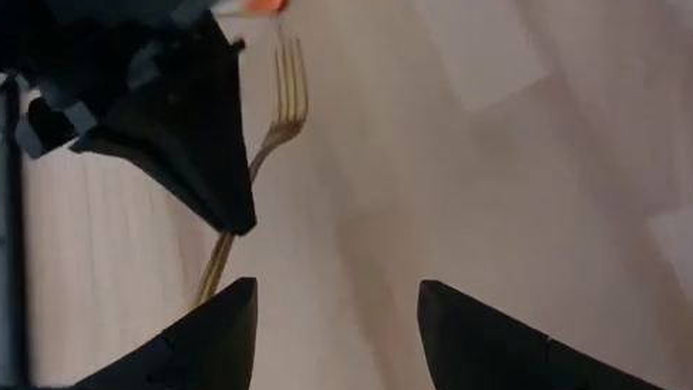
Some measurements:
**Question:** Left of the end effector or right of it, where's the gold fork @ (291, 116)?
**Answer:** left

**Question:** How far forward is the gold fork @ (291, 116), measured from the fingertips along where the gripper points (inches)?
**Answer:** 8.7

